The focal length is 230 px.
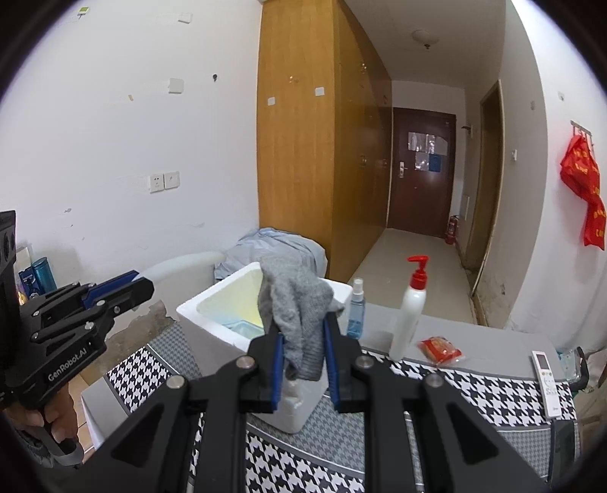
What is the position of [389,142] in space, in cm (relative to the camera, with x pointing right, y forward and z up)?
(128.8, 303.0, 174.0)

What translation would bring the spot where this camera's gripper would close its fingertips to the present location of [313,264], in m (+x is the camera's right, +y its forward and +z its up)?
(0.059, 1.322, -0.005)

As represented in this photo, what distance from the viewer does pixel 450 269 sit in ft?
7.688

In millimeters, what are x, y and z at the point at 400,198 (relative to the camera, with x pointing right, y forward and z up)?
(1566, 3481, 973)

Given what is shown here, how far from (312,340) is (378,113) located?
2761 mm

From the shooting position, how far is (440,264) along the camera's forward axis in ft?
8.165

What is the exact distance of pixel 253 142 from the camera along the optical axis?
1482 millimetres

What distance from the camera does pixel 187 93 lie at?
0.904 meters

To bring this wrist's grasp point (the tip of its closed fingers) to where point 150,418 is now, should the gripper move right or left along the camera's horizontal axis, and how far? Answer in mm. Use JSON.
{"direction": "left", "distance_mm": 49}

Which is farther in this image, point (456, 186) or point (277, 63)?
point (456, 186)

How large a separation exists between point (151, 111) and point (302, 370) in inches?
49.32

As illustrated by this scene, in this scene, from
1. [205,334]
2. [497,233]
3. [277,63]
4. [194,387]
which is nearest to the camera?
[194,387]

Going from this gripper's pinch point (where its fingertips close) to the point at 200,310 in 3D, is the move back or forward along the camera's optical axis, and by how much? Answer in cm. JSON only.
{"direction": "forward", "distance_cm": 15.2}

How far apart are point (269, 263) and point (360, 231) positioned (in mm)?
2167

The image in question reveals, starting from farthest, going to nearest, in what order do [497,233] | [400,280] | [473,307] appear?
1. [400,280]
2. [473,307]
3. [497,233]

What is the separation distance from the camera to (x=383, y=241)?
10.333 ft

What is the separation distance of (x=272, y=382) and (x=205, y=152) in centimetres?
138.2

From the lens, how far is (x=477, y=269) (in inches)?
87.27

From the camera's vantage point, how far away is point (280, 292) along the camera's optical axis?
0.354ft

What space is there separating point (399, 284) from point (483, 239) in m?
1.248

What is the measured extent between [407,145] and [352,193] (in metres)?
2.220

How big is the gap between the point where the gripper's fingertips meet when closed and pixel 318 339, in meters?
0.023

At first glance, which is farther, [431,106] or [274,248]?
[431,106]

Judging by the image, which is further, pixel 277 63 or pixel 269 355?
pixel 277 63

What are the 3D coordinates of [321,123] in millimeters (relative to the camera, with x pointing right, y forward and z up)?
(105, 1252, 828)

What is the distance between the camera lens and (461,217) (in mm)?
2805

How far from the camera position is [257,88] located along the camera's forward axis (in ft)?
4.366
